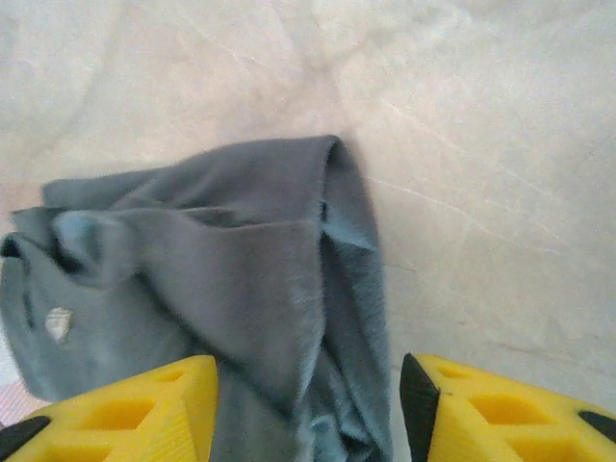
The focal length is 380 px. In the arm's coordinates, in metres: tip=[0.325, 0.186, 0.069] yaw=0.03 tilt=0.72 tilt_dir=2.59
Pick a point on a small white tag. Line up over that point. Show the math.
Small white tag: pixel (59, 318)
Going straight down, the gripper lands at: (402, 314)
Offset right in the picture ≈ -0.166 m
Offset up in the picture ≈ -0.018 m
Picture right, in the arm's axes = (cos(yaw), sin(yaw)) = (cos(0.03), sin(0.03)) = (1.000, 0.030)
Picture up, in the arm's axes = (-sin(yaw), cos(yaw)) = (-0.030, 1.000)
Move = offset right × picture right + offset up × picture up = -0.166 × (1.000, 0.030) + (-0.018) × (-0.030, 1.000) = (-0.165, -0.023) m
Target = tip + move = (0.325, 0.186) + (-0.165, -0.023) = (0.160, 0.163) m
Distance to move = √((-0.165)² + (-0.023)²) = 0.167 m
Lined up already (within 0.02 m)? 0.167 ≥ 0.02, so no
